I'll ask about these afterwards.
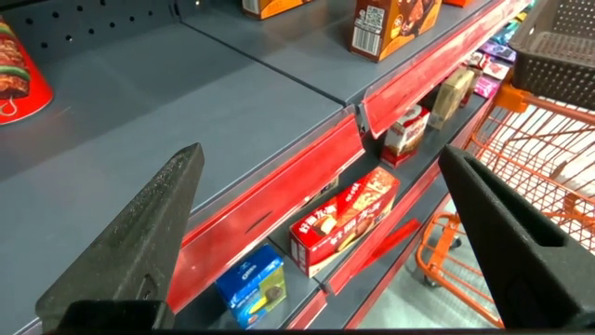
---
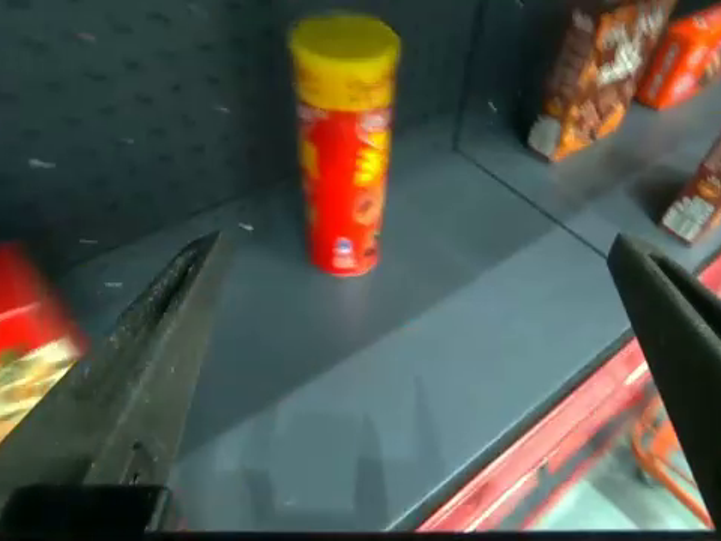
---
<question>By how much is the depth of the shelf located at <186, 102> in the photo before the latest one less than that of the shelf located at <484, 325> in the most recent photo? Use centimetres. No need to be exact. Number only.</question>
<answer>14</answer>
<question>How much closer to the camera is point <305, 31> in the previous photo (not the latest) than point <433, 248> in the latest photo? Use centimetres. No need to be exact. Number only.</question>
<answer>11</answer>
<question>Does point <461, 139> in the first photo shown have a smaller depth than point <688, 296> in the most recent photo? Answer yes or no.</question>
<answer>No</answer>
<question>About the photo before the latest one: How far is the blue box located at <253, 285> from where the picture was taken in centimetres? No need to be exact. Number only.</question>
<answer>46</answer>
